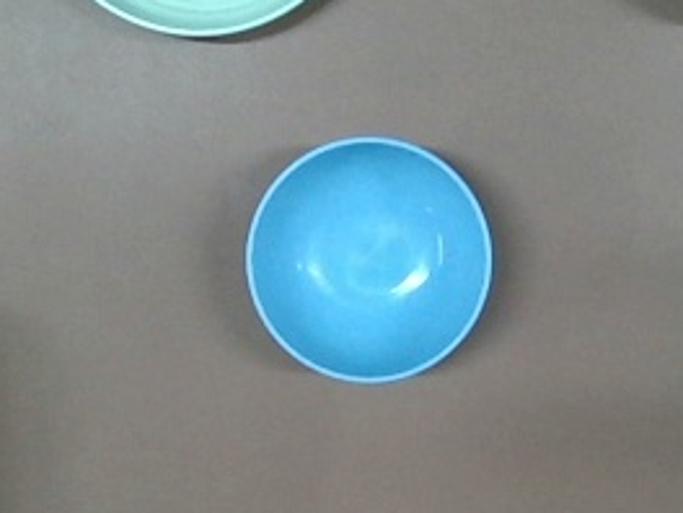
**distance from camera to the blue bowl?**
Approx. 598mm.

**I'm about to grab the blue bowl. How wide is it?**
Approx. 141mm.

